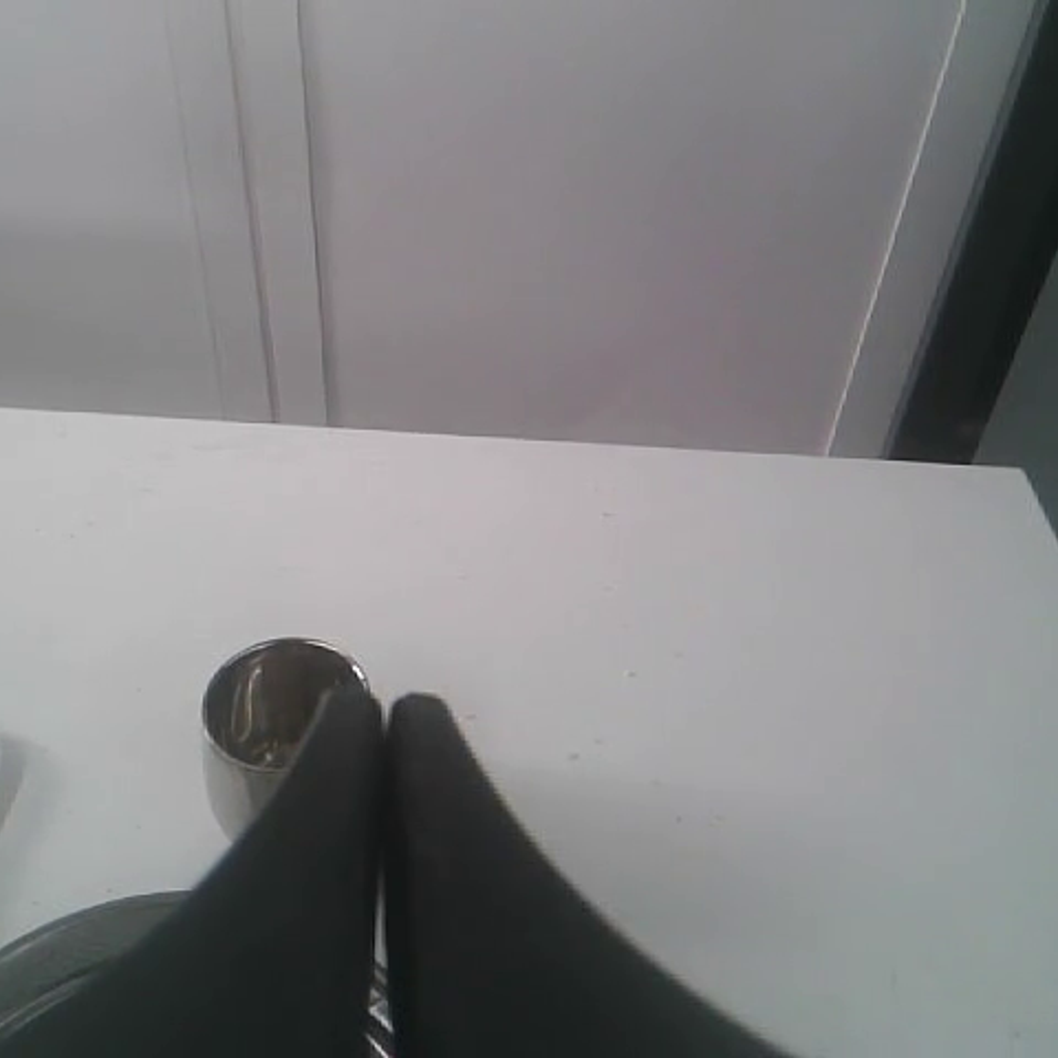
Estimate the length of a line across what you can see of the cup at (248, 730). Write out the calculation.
Physical size ≈ 7.4 cm
Edges: (206, 778), (326, 643)
Size in pixels = √((326 − 206)² + (778 − 643)²) = 181 px
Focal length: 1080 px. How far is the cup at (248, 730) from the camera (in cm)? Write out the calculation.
Depth = focal length × physical size ÷ size in pixels = 1080 × 7.4 ÷ 181 = 44.2 cm
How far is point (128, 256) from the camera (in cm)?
118.1
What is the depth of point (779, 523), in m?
0.64
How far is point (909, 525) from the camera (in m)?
0.64
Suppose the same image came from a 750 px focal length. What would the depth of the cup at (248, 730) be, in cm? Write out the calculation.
Depth = focal length × physical size ÷ size in pixels = 750 × 7.4 ÷ 181 = 30.7 cm
